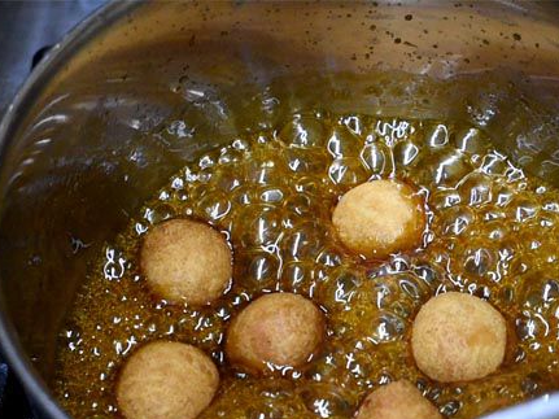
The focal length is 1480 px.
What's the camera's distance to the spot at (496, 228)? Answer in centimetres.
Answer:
58.9 centimetres or so.
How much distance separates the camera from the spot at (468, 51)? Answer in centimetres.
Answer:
The depth is 59.7 centimetres.
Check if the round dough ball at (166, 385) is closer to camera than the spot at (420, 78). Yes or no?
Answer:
yes
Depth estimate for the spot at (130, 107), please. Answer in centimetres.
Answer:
Somewhere near 58.8 centimetres.
